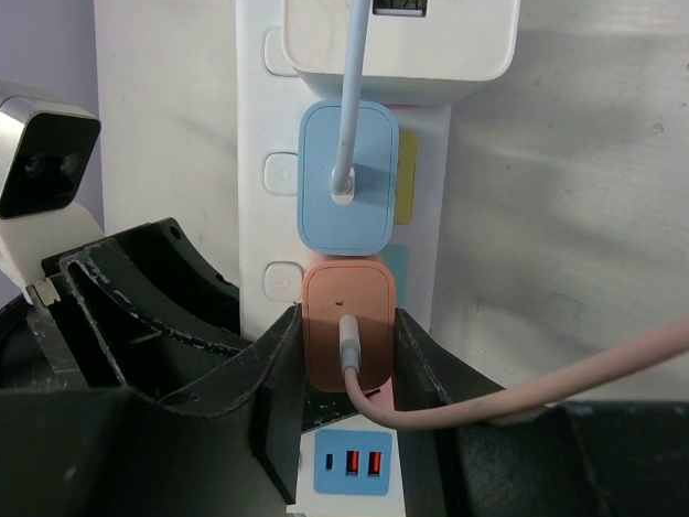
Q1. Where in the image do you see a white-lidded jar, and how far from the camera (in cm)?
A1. I don't see a white-lidded jar.

Q2. Where in the image can you see a plug?
A2. <345, 315>

Q3. Guess how far the socket seen at <255, 215> is from the lens. Round it. Reply in plain English.
A3. The socket seen at <255, 215> lies at roughly 16 centimeters from the camera.

